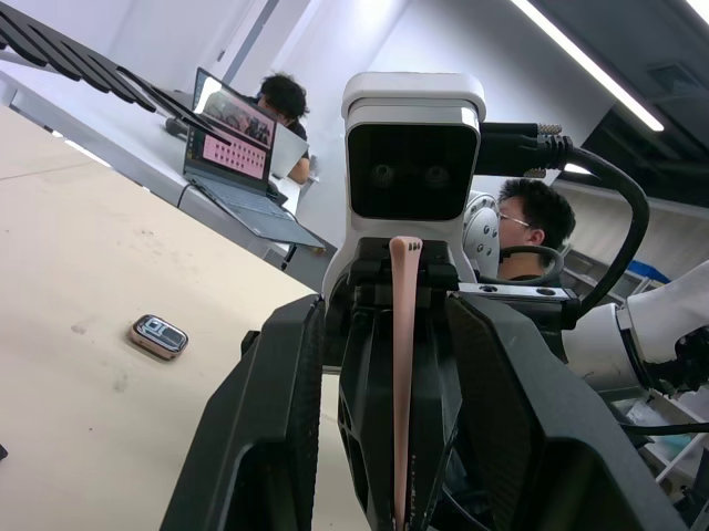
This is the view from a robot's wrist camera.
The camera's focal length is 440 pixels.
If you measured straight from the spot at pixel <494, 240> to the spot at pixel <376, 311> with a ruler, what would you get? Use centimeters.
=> About 23.1 centimeters, straight-line.
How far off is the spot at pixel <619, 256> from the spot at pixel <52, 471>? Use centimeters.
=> That's roughly 26.3 centimeters.
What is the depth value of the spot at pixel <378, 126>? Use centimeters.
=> I'd say 14.1 centimeters.
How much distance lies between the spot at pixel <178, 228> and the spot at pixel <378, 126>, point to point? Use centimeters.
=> 49.9 centimeters
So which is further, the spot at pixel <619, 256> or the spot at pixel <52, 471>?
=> The spot at pixel <52, 471> is the more distant one.
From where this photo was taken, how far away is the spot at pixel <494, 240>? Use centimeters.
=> 34.4 centimeters, roughly.
